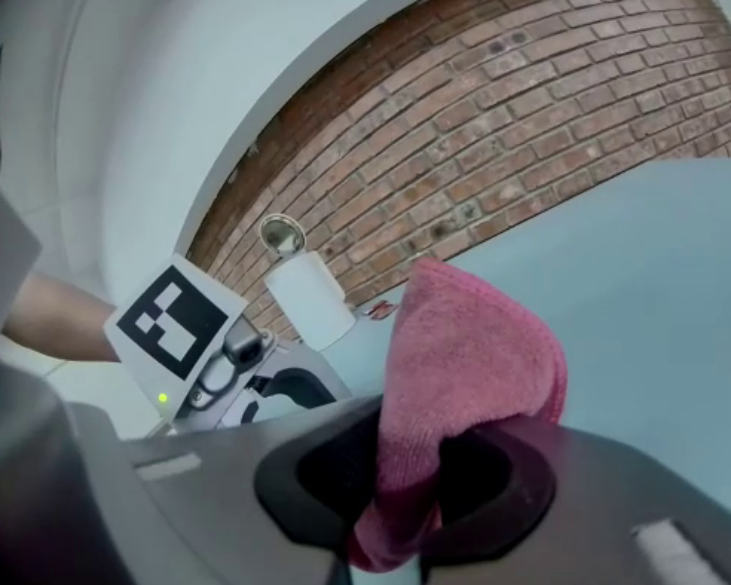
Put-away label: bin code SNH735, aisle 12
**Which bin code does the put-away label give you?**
Bin code SNH735

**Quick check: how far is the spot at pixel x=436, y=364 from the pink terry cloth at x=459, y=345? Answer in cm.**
1.3

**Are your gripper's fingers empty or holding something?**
They are holding a piece of fabric between them.

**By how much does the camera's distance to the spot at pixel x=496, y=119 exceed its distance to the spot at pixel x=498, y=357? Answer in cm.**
31.2

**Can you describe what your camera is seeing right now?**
My gripper is holding a pink cloth above a pale blue surface, with a brick-patterned wall, a white cylindrical object and another hand-held gripper with a black-and-white marker in the background.

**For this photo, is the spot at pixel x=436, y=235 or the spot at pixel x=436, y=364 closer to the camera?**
spot at pixel x=436, y=364

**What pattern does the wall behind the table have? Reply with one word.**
Brick

